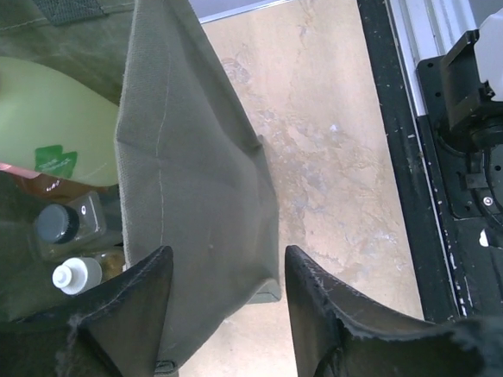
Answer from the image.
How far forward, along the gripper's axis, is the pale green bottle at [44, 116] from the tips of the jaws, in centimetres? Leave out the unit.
9.1
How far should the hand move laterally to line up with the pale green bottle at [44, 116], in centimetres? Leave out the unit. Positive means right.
-11.4
